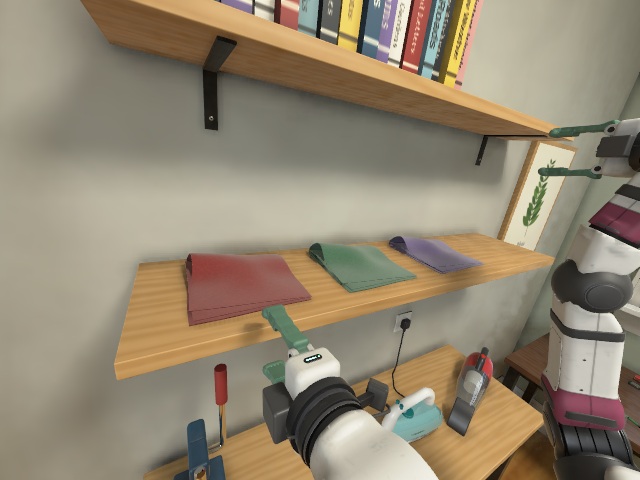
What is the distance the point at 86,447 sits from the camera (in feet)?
1.95

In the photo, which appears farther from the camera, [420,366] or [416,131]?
[420,366]

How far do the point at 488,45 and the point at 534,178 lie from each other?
658mm

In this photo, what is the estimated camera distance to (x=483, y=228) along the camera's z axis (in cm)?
111.5

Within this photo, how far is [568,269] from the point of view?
391 millimetres

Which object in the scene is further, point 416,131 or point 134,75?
point 416,131

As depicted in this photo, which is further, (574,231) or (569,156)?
(574,231)

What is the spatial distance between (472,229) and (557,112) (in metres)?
0.62

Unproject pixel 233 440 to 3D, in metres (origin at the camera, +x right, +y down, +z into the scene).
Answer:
(-0.263, 0.610, 0.769)

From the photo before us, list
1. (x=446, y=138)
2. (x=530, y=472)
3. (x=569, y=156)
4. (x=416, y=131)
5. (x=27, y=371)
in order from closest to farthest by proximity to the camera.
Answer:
(x=27, y=371), (x=416, y=131), (x=446, y=138), (x=569, y=156), (x=530, y=472)

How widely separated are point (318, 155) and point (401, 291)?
0.37m

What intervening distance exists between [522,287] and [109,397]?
6.618ft

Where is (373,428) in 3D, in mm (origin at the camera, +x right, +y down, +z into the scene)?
(40, 142, 190)

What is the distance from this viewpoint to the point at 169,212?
0.51 m

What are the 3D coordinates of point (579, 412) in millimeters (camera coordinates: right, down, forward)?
(421, 280, 410)

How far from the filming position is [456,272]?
652 millimetres

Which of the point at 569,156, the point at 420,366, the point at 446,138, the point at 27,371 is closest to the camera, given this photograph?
the point at 27,371

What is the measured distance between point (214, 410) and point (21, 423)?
39.4 cm

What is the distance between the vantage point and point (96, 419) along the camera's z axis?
58.2cm

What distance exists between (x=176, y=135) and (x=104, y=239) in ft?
0.78

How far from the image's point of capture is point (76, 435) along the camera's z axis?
22.56 inches

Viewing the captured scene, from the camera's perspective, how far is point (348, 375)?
1.00 m

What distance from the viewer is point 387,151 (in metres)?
0.72
